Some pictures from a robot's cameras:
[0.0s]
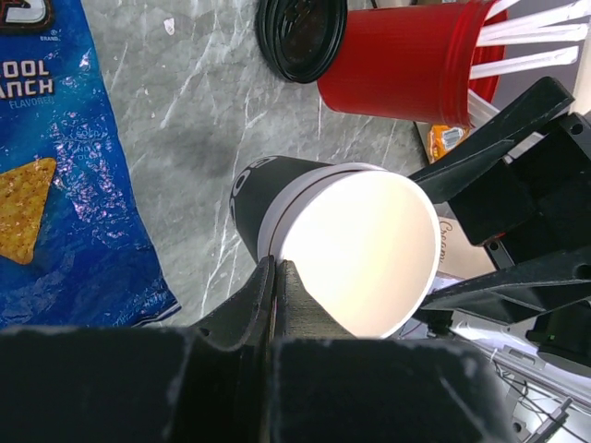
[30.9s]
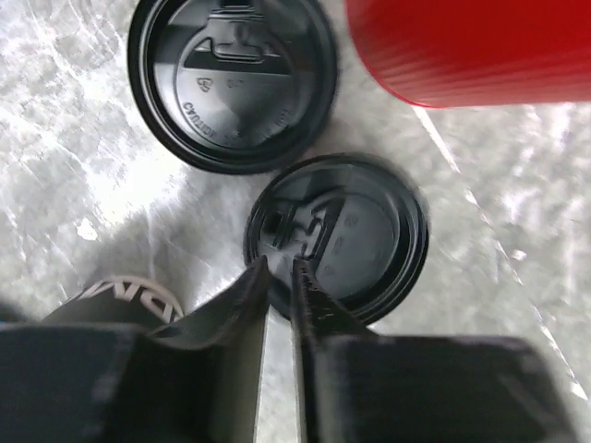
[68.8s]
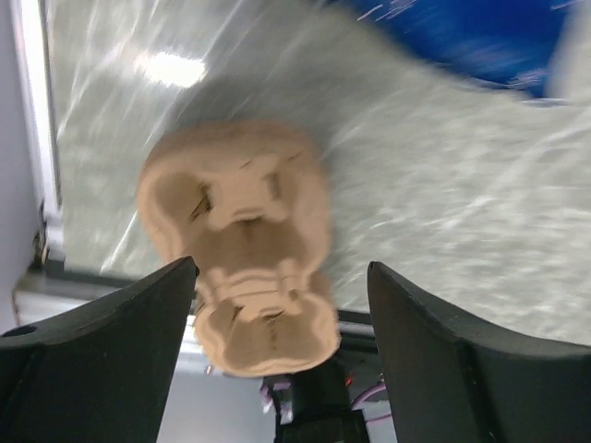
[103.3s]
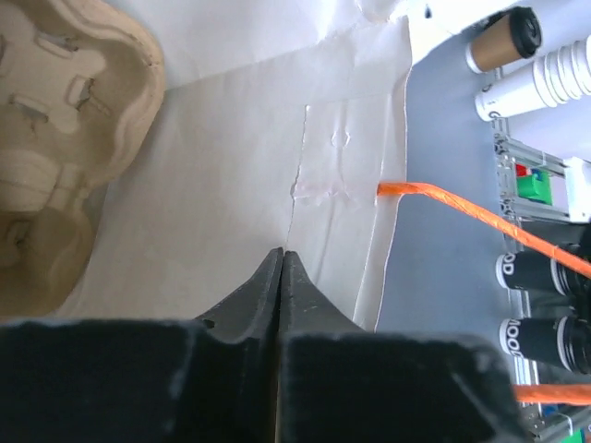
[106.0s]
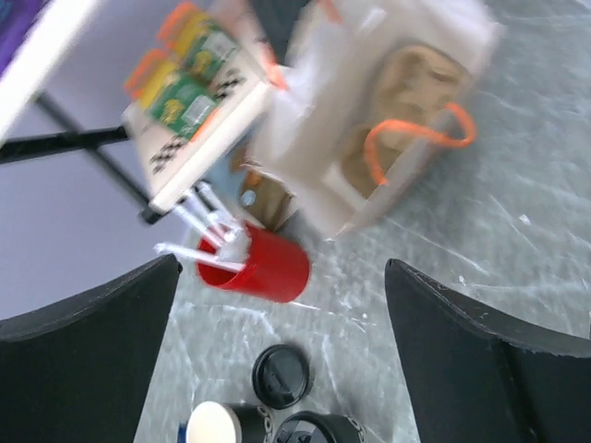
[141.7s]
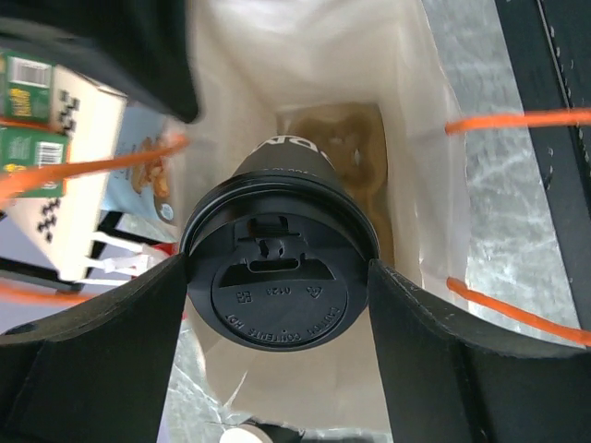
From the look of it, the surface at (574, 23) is 34.0 cm from the camera.
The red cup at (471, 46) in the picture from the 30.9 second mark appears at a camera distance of 11.1 cm.
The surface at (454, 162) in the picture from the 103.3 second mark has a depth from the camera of 64.2 cm.
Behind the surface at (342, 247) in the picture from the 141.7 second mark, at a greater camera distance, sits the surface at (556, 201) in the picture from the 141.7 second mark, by 22.0 cm.
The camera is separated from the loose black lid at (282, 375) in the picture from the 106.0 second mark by 56.0 cm.
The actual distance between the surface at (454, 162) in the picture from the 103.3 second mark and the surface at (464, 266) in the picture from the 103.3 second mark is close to 18.5 cm.
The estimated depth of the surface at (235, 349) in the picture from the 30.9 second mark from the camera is 7.2 cm.
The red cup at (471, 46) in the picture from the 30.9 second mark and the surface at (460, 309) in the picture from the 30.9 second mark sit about 17.7 cm from each other.
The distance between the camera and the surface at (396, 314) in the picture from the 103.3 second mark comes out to 49.1 cm.
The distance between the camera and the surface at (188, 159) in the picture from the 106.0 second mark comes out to 48.7 cm.
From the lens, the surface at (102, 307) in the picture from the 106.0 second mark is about 9.3 cm away.
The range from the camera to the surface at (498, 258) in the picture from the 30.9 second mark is 23.0 cm.
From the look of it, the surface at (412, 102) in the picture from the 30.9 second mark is 19.0 cm from the camera.
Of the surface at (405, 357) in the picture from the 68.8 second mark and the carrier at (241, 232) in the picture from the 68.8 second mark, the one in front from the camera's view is the surface at (405, 357) in the picture from the 68.8 second mark.
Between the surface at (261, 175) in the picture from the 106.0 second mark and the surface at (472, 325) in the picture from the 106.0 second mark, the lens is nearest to the surface at (472, 325) in the picture from the 106.0 second mark.
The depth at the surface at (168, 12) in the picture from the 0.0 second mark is 24.4 cm.
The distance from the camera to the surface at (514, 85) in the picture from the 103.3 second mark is 68.5 cm.
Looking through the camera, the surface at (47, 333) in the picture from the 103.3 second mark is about 3.4 cm away.
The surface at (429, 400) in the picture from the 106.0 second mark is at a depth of 10.1 cm.
